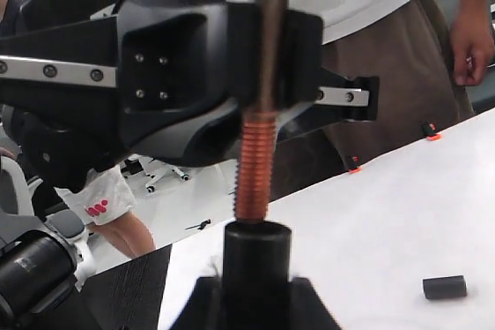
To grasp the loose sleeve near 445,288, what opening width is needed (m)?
0.02

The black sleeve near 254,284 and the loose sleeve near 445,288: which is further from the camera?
loose sleeve

